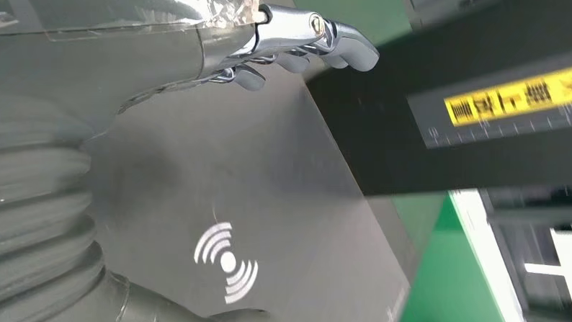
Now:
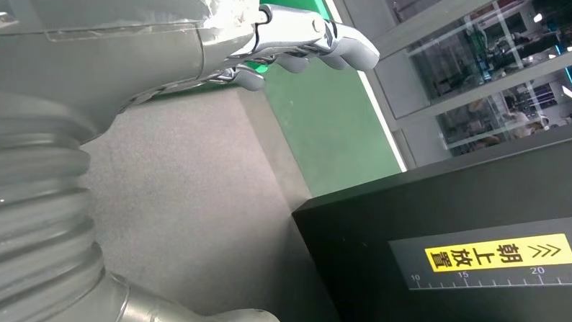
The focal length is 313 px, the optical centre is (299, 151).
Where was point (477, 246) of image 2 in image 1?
[502, 88]
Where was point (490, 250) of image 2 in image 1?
[515, 91]
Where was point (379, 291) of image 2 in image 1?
[395, 151]
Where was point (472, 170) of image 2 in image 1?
out of view
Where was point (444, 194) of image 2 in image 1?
[470, 35]
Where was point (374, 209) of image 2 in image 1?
[391, 65]
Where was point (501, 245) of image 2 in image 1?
[528, 84]
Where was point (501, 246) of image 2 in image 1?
[528, 85]
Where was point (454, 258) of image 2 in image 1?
[475, 106]
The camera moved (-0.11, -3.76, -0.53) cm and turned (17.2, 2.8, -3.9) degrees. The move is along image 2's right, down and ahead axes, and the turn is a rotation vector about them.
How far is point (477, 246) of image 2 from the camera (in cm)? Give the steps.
Same point in image 1: (502, 88)
Lens distortion: small
Without the rotation = (502, 88) rotated by (-17.2, -2.8, 3.9) degrees = (480, 196)
Shift in y = 196 − 246 = -50 px
Pixels from centre = 196 − 151 = 45 px
Depth = (focal length × move down − pixels from centre × move ahead) / shift = (313 × (-3.76) − 45 × (-0.53)) / (-50) = (-1176.88 − (-23.85)) / (-50) = -1153.03 / (-50) = 23.1 cm
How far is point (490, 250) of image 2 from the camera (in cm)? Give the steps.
Same point in image 1: (515, 91)
Lens distortion: small
Without the rotation = (515, 91) rotated by (-17.2, -2.8, 3.9) degrees = (492, 200)
Shift in y = 200 − 250 = -50 px
Pixels from centre = 200 − 151 = 49 px
Depth = (focal length × move down − pixels from centre × move ahead) / shift = (313 × (-3.76) − 49 × (-0.53)) / (-50) = (-1176.88 − (-25.97)) / (-50) = -1150.91 / (-50) = 23.0 cm
